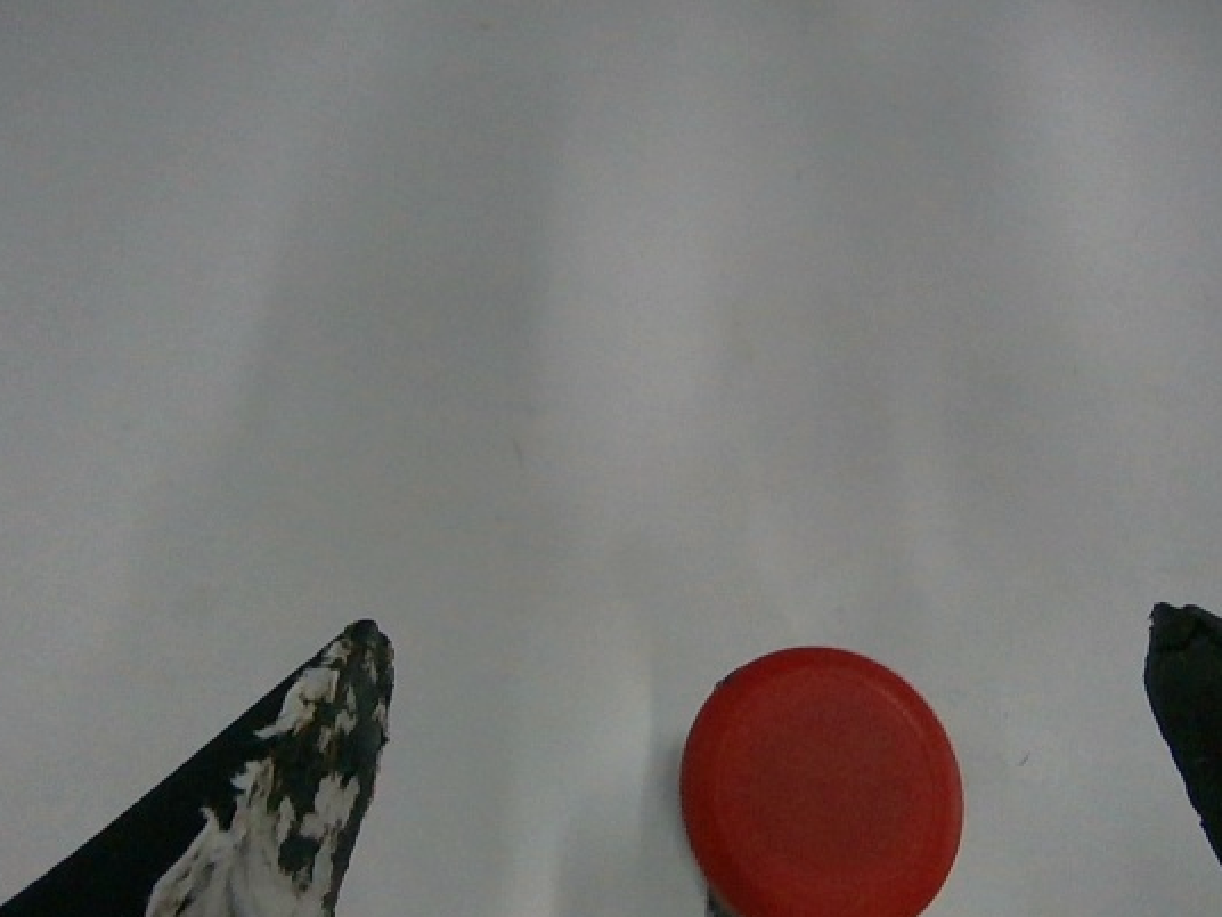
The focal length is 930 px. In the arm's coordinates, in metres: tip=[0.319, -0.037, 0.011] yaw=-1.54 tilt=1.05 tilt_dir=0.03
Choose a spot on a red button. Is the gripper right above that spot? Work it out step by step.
Red button: at (821, 794)
Spot straight below the gripper: (762, 719)
Gap right in the image ≈ 0.008 m
Gap up in the image ≈ -0.010 m
Image right, in the arm's axes = (cos(yaw), sin(yaw)) = (cos(-1.54), sin(-1.54)) = (0.031, -1.000)
Image up, in the arm's axes = (-sin(yaw), cos(yaw)) = (1.000, 0.031)
Move = gap right × image right + gap up × image up = 0.008 × (0.031, -1.000) + (-0.010) × (1.000, 0.031) = (-0.010, -0.008) m
Goal = tip + move = (0.319, -0.037) + (-0.010, -0.008) = (0.309, -0.045) m
Distance to move = √((-0.010)² + (-0.008)²) = 0.013 m
Lined up (within 0.02 m)? 0.013 < 0.02, so yes
